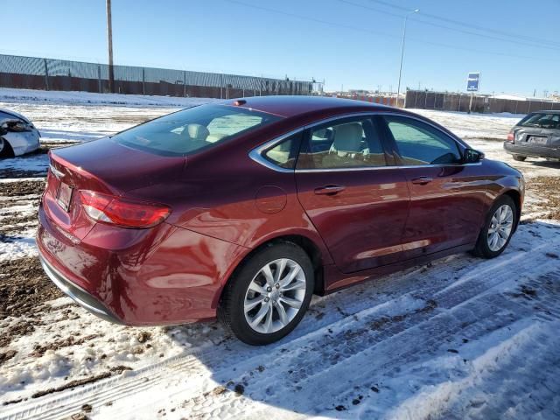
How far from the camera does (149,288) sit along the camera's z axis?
2475mm

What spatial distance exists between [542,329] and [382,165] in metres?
1.76

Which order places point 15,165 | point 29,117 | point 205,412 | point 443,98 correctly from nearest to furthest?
point 205,412, point 15,165, point 29,117, point 443,98

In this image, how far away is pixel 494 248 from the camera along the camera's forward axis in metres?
4.78

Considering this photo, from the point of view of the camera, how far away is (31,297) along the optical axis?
346 cm

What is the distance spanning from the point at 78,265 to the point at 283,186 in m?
1.34

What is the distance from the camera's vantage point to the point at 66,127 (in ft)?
43.9

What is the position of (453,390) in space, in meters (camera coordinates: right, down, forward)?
(1.05, 1.09, 2.63)

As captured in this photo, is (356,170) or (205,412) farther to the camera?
(356,170)

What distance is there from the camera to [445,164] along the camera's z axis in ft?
13.3

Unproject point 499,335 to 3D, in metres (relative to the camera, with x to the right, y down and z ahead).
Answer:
(1.64, 0.94, 3.25)

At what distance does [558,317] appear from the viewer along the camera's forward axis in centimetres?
356

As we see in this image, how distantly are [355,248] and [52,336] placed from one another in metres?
2.25

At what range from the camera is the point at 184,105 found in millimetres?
31922

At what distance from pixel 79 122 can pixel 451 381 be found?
14.9 metres

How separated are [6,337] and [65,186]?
1.12 meters

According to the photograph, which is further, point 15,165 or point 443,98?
point 443,98

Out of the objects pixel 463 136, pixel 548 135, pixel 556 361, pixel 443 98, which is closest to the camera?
pixel 556 361

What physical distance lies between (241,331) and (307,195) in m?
1.00

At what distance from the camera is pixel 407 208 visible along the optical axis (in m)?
3.63

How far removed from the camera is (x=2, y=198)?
5953 millimetres

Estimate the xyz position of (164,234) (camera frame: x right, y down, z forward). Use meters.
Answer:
(-0.64, 0.13, 2.43)

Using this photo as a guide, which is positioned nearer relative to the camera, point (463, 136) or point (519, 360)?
point (519, 360)
